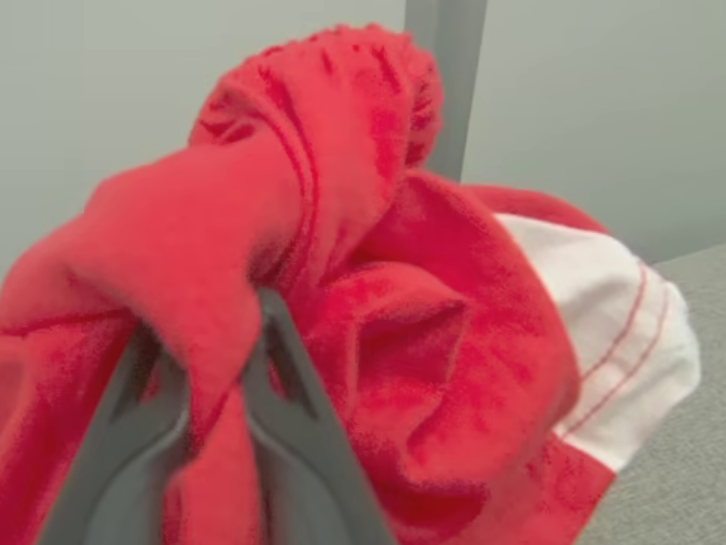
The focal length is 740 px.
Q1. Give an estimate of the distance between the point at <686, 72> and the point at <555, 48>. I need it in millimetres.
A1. 152 millimetres.

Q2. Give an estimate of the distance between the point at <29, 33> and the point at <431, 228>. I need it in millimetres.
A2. 449 millimetres.

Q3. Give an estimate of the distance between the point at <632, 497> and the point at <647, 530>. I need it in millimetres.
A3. 18 millimetres.

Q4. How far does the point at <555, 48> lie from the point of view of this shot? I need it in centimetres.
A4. 69.1 centimetres.

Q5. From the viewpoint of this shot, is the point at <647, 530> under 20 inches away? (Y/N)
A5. Y.

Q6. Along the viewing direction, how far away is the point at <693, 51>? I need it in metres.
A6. 0.755 metres.

